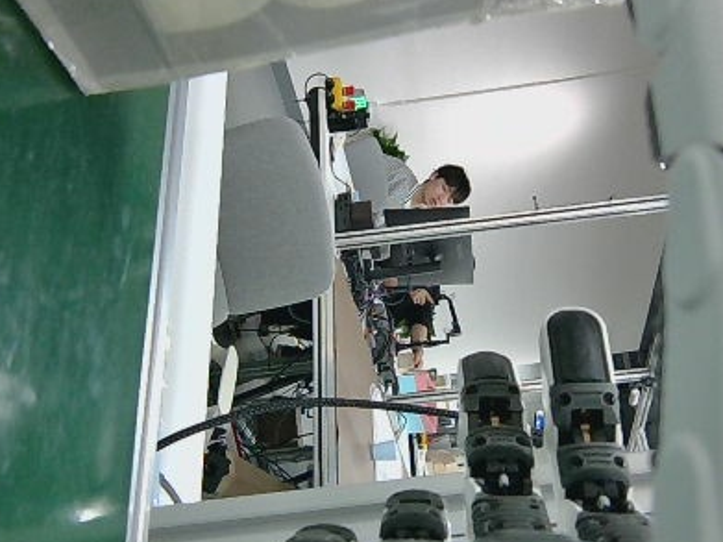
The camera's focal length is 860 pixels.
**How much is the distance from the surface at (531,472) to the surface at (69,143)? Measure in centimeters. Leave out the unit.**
16.0

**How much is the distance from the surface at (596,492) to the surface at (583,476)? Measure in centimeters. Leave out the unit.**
0.6

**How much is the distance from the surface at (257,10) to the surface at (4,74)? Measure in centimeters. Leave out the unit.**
6.6

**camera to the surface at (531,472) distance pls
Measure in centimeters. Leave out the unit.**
23.0

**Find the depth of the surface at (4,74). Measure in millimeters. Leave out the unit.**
219

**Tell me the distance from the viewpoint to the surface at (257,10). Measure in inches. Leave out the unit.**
9.3

